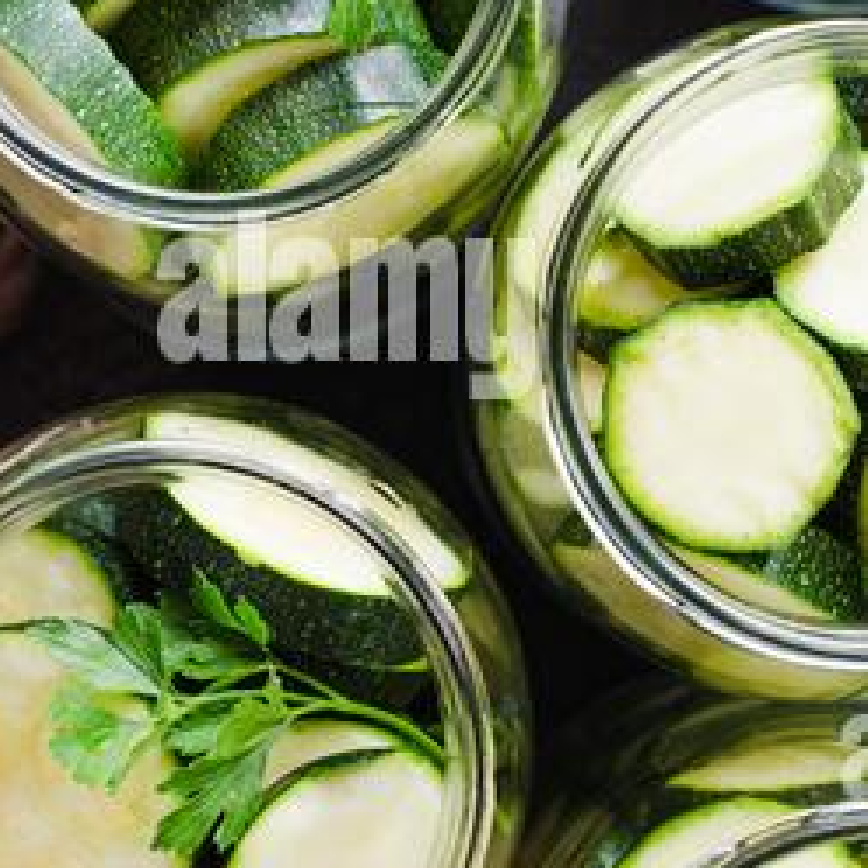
> I'd like to know the distance between the fresh parsley sprig located at column 187, row 708 and the sliced zucchini located at column 29, row 824. (in cm)
About 2.9cm
> Planning a pinch grasp: is the fresh parsley sprig located at column 187, row 708 narrower than the 4.9cm finger gap? Return a boolean.
True
> What's the depth to the mason jar located at column 295, row 211? (in cm)
About 47.3cm
